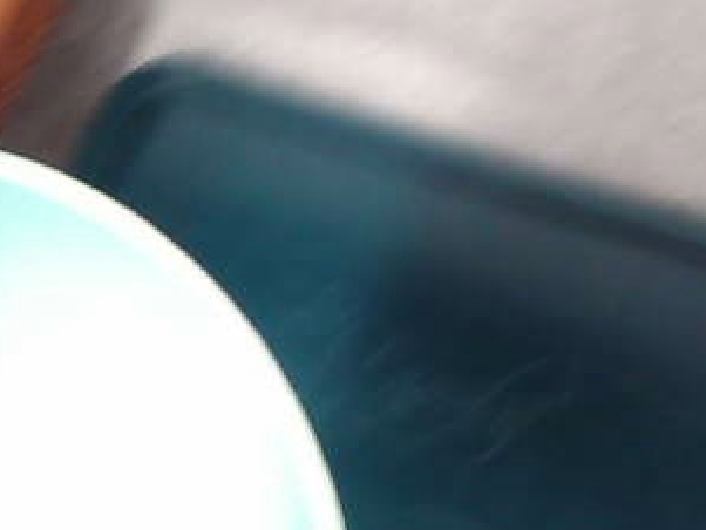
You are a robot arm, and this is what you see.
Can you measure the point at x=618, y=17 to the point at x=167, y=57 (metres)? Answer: 0.149
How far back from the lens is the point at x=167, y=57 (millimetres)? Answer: 364
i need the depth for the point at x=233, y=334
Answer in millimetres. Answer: 119
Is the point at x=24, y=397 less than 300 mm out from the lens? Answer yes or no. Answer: Yes
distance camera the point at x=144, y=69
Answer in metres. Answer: 0.363
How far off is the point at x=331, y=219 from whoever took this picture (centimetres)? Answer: 33.8
